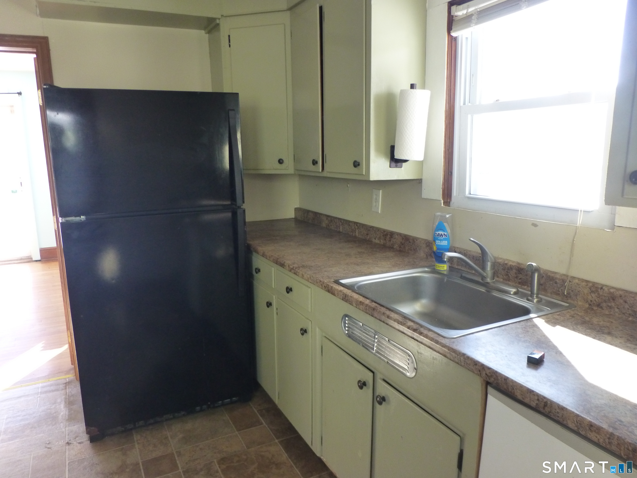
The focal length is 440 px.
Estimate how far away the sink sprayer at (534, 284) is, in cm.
147.7
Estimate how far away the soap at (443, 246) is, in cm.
185.8
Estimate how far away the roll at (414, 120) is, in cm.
191.7
